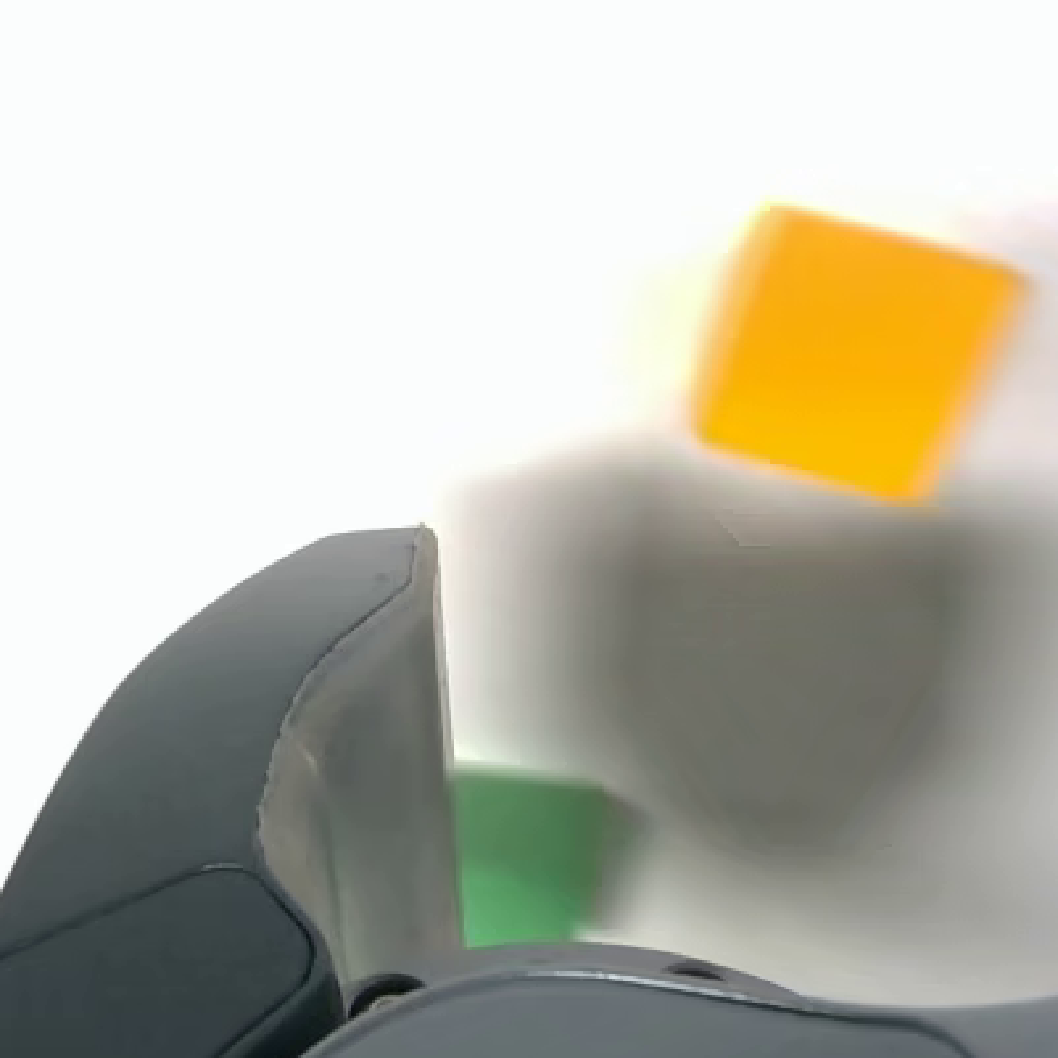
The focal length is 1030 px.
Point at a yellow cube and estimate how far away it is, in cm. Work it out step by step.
Position in the image: (858, 336)
Endpoints: (724, 311), (972, 394)
Size in pixels = √((972 - 724)² + (394 - 311)²) = 262 px
True size ≈ 4.2 cm
Distance from the camera = focal length · true size / size in pixels = 1030 · 4.2 / 262 = 16.5 cm
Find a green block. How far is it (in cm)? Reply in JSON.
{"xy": [529, 832], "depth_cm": 24.1}
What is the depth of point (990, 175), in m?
0.185
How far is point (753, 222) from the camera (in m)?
0.197
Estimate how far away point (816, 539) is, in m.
0.220
